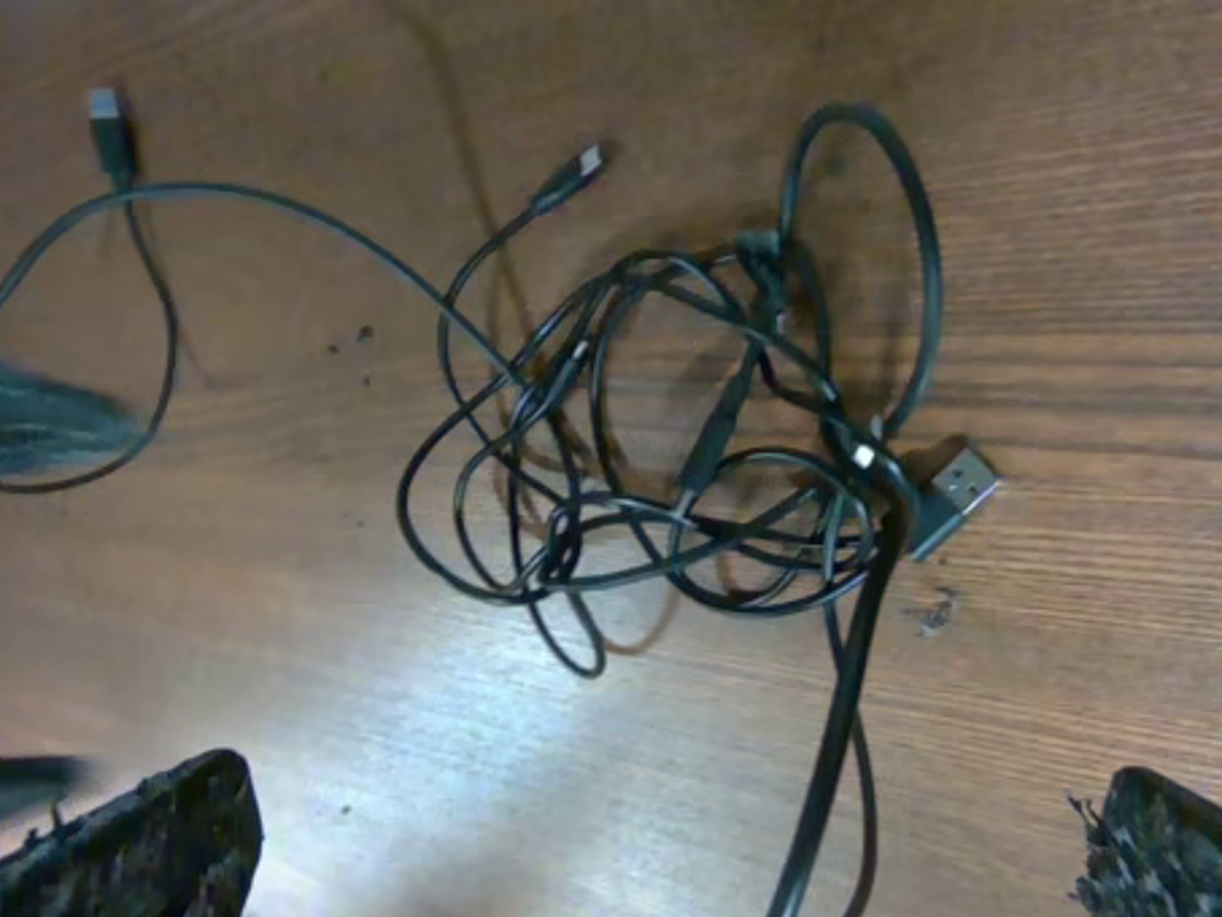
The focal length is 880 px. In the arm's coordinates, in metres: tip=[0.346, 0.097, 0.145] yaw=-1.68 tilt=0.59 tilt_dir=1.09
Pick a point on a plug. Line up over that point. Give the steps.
Plug: pixel (958, 486)
Spot straight below the gripper: (1012, 511)
Offset right in the picture: about -0.014 m
Offset up in the picture: about 0.005 m
Picture right, in the arm's axes = (cos(yaw), sin(yaw)) = (cos(-1.68), sin(-1.68)) = (-0.109, -0.994)
Picture up, in the arm's axes = (-sin(yaw), cos(yaw)) = (0.994, -0.109)
Move = offset right * picture right + offset up * picture up = -0.014 * (-0.109, -0.994) + 0.005 * (0.994, -0.109) = (0.006, 0.013) m
Goal = tip + move = (0.346, 0.097) + (0.006, 0.013) = (0.352, 0.110) m
Length of the move = sqrt(0.006^2 + 0.013^2) = 0.014 m
Lined up to begin with (within 0.02 m)? 0.014 < 0.02, so yes
